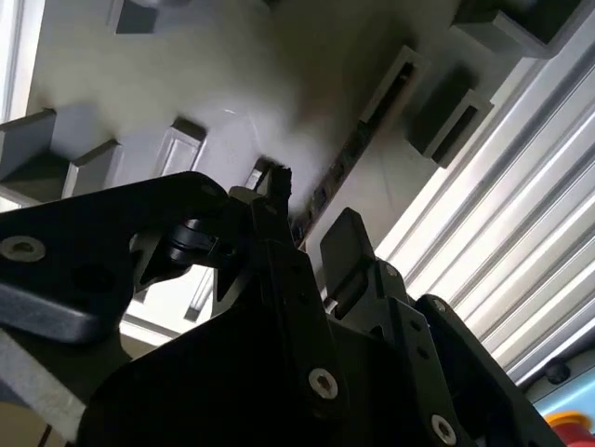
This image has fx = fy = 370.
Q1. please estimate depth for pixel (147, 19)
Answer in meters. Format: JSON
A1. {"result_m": 0.159}

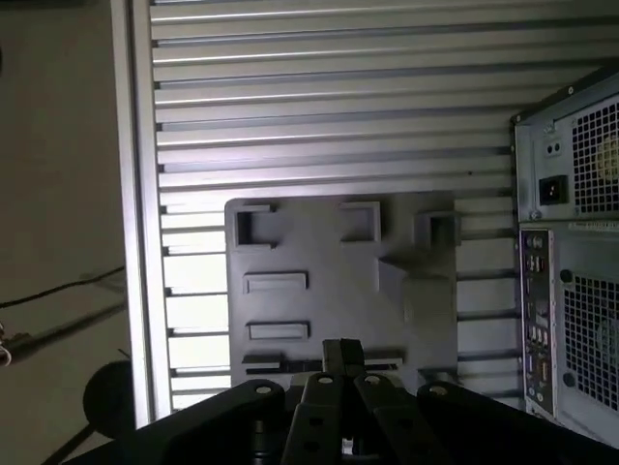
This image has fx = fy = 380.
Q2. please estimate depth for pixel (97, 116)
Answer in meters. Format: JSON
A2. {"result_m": 1.168}

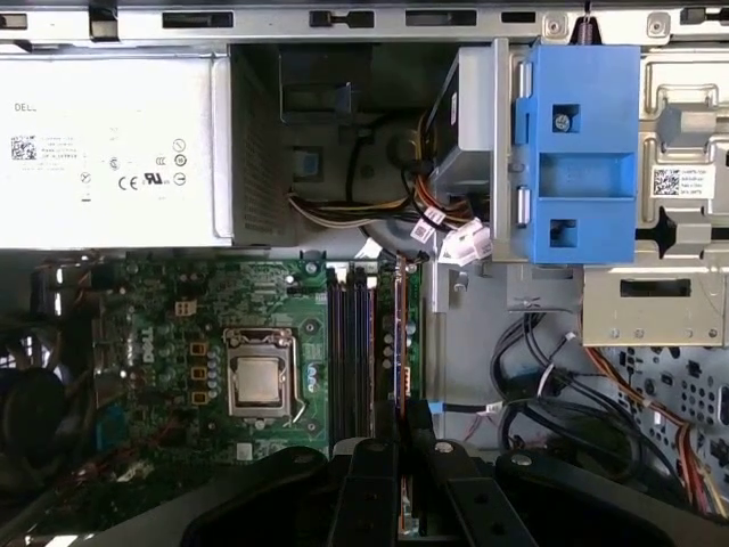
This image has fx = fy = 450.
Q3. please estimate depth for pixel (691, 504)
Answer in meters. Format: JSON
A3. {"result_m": 0.214}

